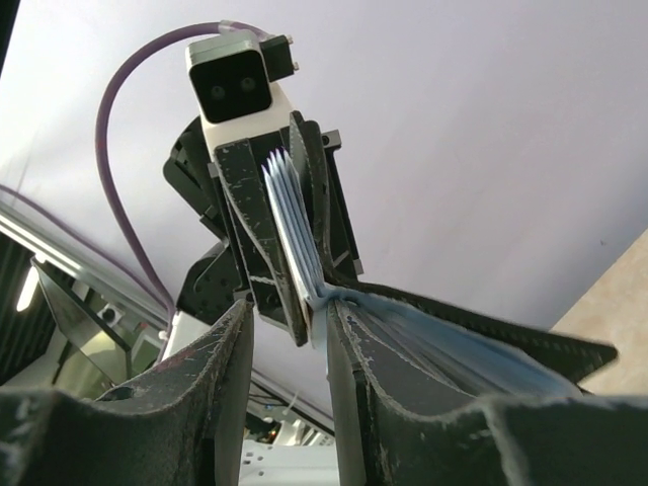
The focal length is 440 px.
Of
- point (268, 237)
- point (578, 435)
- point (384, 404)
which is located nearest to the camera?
point (578, 435)

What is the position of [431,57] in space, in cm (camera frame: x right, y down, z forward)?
(14.1, -24.5, 58.4)

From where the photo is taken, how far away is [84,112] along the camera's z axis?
2.245 ft

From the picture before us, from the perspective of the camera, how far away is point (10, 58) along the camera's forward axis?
674 mm

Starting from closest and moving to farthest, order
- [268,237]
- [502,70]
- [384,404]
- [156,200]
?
[384,404] → [268,237] → [502,70] → [156,200]

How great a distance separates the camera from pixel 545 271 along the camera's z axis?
2.148 feet

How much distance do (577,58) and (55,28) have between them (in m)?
0.739

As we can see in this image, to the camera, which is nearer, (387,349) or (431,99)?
(387,349)

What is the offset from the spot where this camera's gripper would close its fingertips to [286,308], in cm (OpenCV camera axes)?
(-0.5, 0.6, 3.9)

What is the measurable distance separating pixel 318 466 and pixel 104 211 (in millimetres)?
555

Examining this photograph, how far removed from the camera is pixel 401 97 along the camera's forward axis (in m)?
0.607

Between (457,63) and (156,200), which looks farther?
(156,200)

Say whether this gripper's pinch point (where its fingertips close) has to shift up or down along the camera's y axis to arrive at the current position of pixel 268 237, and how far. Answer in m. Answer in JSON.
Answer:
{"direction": "up", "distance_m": 0.024}

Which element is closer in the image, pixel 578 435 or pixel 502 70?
pixel 578 435

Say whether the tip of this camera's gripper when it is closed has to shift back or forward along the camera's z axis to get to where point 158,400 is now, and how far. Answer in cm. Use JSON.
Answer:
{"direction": "back", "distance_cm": 8.1}

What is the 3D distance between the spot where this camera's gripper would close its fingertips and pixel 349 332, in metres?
0.044

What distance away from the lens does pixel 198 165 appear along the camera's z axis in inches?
12.82

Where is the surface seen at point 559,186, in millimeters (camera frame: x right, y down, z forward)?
(321, -77, 613)

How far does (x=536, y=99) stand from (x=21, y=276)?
3824mm

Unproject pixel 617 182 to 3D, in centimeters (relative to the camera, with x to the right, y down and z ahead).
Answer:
(39.0, -8.0, 59.9)

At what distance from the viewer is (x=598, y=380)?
1.610 ft

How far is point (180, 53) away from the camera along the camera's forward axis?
626mm

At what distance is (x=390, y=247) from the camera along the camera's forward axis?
2.233 ft

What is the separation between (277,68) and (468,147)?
43.2 cm

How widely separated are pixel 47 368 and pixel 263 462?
15.447 feet

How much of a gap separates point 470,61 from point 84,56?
566 mm

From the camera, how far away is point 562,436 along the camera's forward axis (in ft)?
0.107
